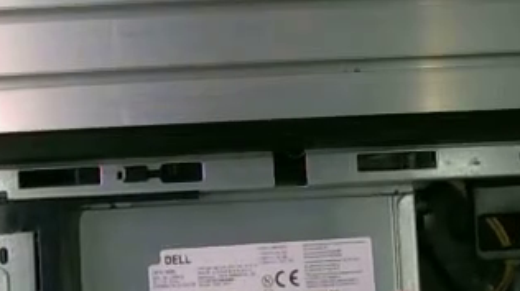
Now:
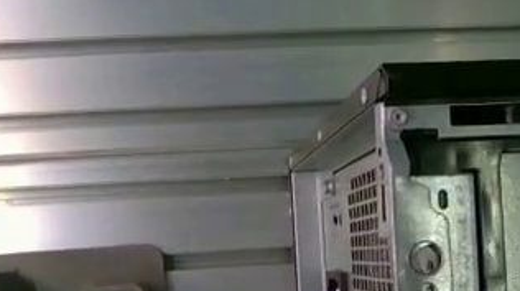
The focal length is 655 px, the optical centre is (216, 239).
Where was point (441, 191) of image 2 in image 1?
[2, 248]
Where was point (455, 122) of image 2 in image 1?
[23, 185]
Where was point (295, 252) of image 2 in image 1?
hidden
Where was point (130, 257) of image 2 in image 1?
out of view
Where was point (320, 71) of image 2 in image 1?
[94, 109]
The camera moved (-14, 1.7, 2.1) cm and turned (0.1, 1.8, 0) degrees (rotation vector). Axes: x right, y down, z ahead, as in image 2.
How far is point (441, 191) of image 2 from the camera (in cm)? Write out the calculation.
Same point in image 1: (2, 248)
Lens distortion: small
Corrected for the turn = (2, 248) rotated by (-0.1, -1.8, 0) degrees = (-21, 249)
Disparity in x = -21 − 441 = -462 px
Pixels from centre = -21 − 216 = -237 px
Depth = (focal length × move right − pixels from centre × move ahead) ÷ disparity = (655 × (-14) − (-237) × 2.1) ÷ (-462) = (-9170 − (-497.7)) ÷ (-462) = -8672.3 ÷ (-462) = 18.8 cm
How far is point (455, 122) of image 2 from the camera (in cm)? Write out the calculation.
Same point in image 1: (23, 185)
Lens distortion: small
Corrected for the turn = (23, 185) rotated by (-0.1, -1.8, 0) degrees = (0, 186)
Disparity in x = 0 − 455 = -455 px
Pixels from centre = 0 − 216 = -216 px
Depth = (focal length × move right − pixels from centre × move ahead) ÷ disparity = (655 × (-14) − (-216) × 2.1) ÷ (-455) = (-9170 − (-453.6)) ÷ (-455) = -8716.4 ÷ (-455) = 19.2 cm
